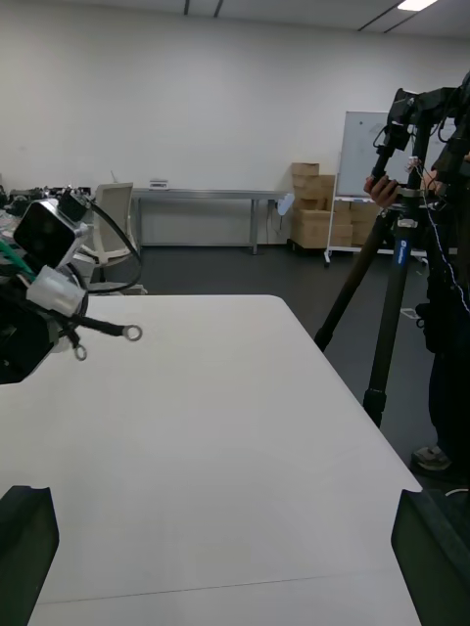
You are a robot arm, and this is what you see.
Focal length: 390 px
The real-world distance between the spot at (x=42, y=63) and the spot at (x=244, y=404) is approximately five hundred thirty-four centimetres.
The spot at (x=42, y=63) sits four hundred forty-two centimetres from the camera.
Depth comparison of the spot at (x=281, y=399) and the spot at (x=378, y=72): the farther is the spot at (x=378, y=72).
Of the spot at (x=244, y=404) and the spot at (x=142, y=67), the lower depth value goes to the spot at (x=244, y=404).
